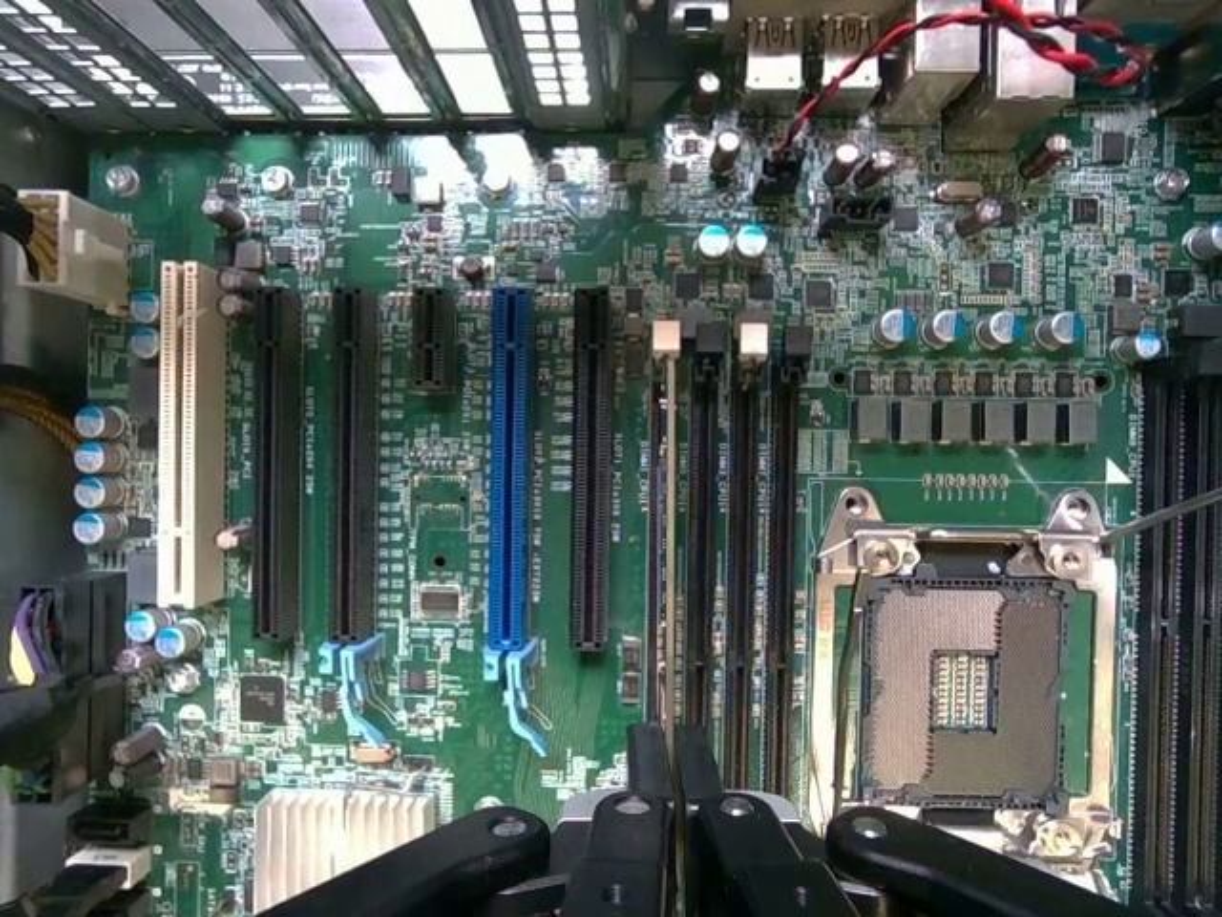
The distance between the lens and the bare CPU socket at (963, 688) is 19.1 cm.
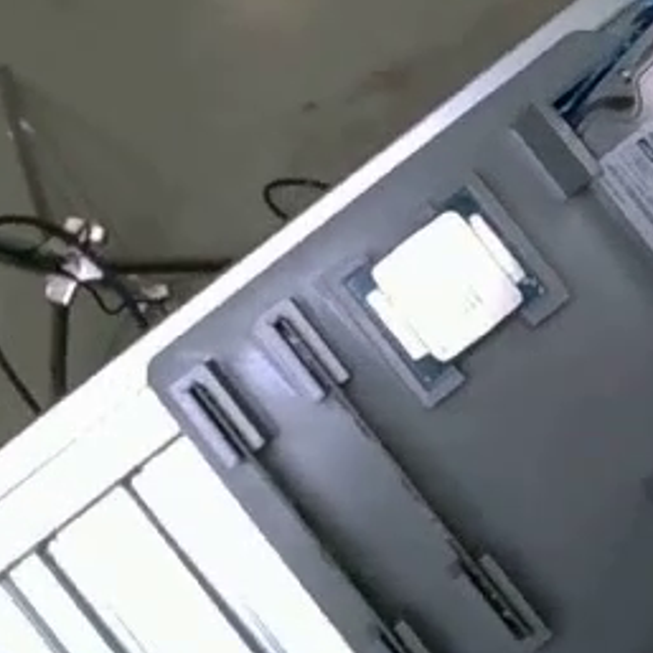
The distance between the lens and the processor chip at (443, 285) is 34.5 cm.
